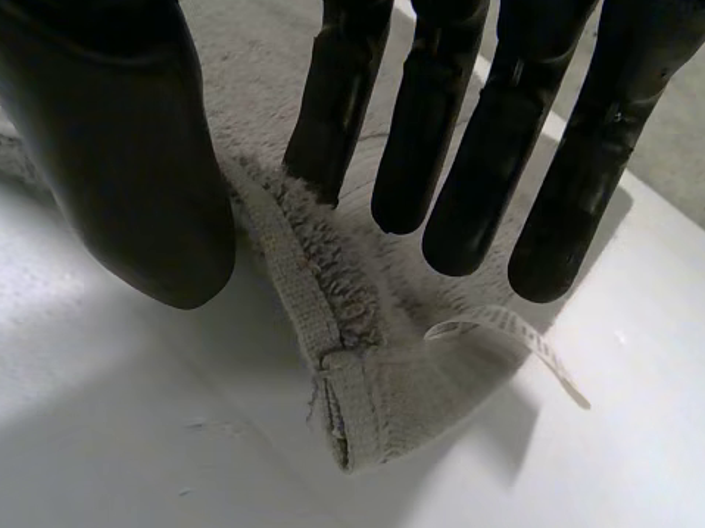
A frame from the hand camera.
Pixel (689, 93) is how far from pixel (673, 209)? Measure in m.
0.104
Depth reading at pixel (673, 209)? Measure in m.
0.530
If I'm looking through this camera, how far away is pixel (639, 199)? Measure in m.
0.503
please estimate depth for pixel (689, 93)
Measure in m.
0.523
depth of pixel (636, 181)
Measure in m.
0.544
